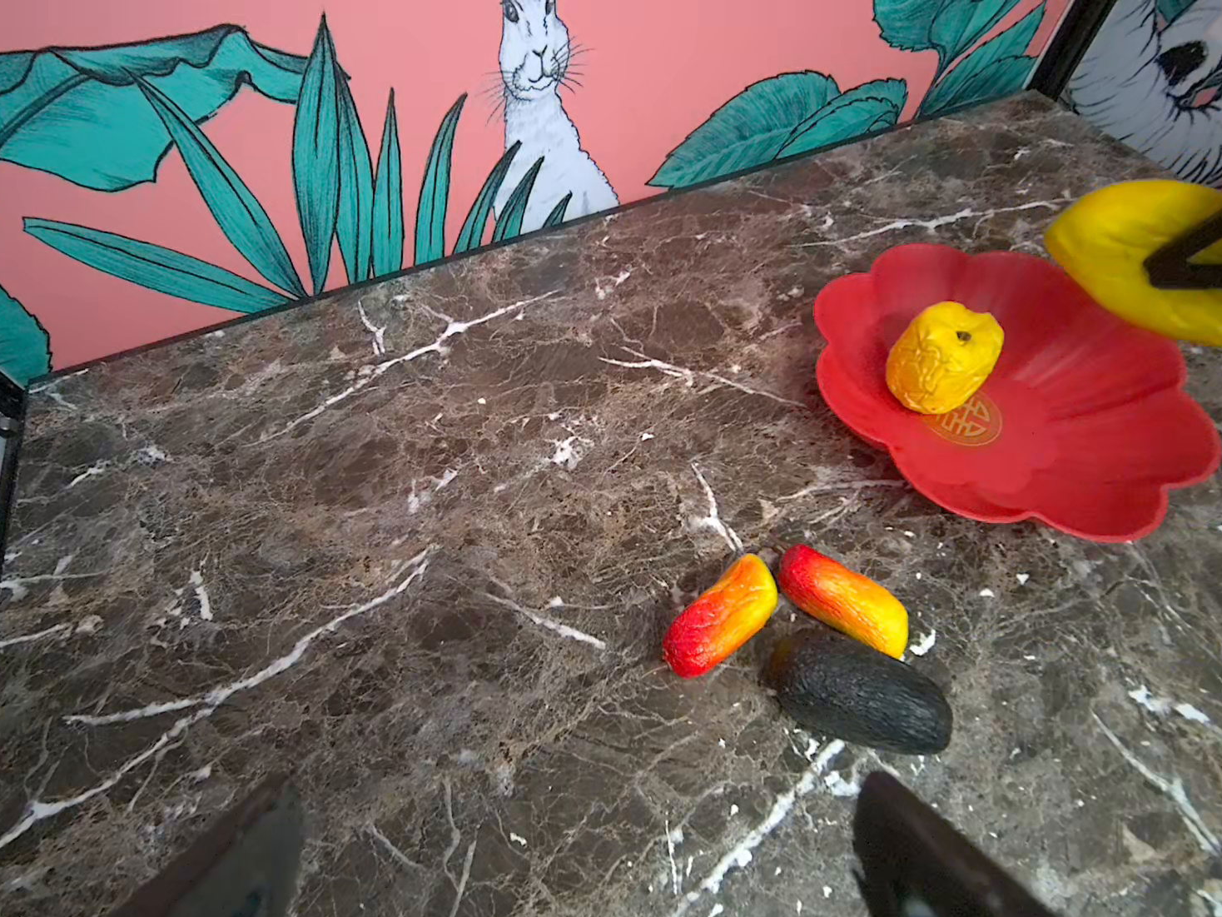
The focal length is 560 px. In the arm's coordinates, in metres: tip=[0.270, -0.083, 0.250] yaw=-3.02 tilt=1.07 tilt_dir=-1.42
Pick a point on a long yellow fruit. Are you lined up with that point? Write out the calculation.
Long yellow fruit: pixel (1134, 255)
Spot straight below the gripper: (596, 872)
Offset right in the image ≈ 0.285 m
Offset up in the image ≈ 0.241 m
Image right, in the arm's axes = (cos(yaw), sin(yaw)) = (cos(-3.02), sin(-3.02)) = (-0.993, -0.121)
Image up, in the arm's axes = (-sin(yaw), cos(yaw)) = (0.121, -0.993)
Move = offset right × image right + offset up × image up = 0.285 × (-0.993, -0.121) + 0.241 × (0.121, -0.993) = (-0.254, -0.274) m
Target = tip + move = (0.270, -0.083) + (-0.254, -0.274) = (0.016, -0.357) m
Length of the move = √((-0.254)² + (-0.274)²) = 0.374 m
Lined up (within 0.02 m)? 0.374 ≥ 0.02, so no
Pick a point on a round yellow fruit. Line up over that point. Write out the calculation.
Round yellow fruit: pixel (941, 357)
Spot straight below the gripper: (596, 872)
Offset right in the image ≈ 0.245 m
Offset up in the image ≈ 0.272 m
Image right, in the arm's axes = (cos(yaw), sin(yaw)) = (cos(-3.02), sin(-3.02)) = (-0.993, -0.121)
Image up, in the arm's axes = (-sin(yaw), cos(yaw)) = (0.121, -0.993)
Move = offset right × image right + offset up × image up = 0.245 × (-0.993, -0.121) + 0.272 × (0.121, -0.993) = (-0.210, -0.300) m
Target = tip + move = (0.270, -0.083) + (-0.210, -0.300) = (0.060, -0.383) m
Length of the move = √((-0.210)² + (-0.300)²) = 0.366 m
Lined up before the move (within 0.02 m)? 0.366 ≥ 0.02, so no
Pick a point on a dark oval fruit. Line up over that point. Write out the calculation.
Dark oval fruit: pixel (859, 692)
Spot straight below the gripper: (596, 872)
Offset right in the image ≈ 0.140 m
Offset up in the image ≈ 0.071 m
Image right, in the arm's axes = (cos(yaw), sin(yaw)) = (cos(-3.02), sin(-3.02)) = (-0.993, -0.121)
Image up, in the arm's axes = (-sin(yaw), cos(yaw)) = (0.121, -0.993)
Move = offset right × image right + offset up × image up = 0.140 × (-0.993, -0.121) + 0.071 × (0.121, -0.993) = (-0.130, -0.087) m
Target = tip + move = (0.270, -0.083) + (-0.130, -0.087) = (0.140, -0.170) m
Length of the move = √((-0.130)² + (-0.087)²) = 0.156 m
Lined up before the move (within 0.02 m)? 0.156 ≥ 0.02, so no
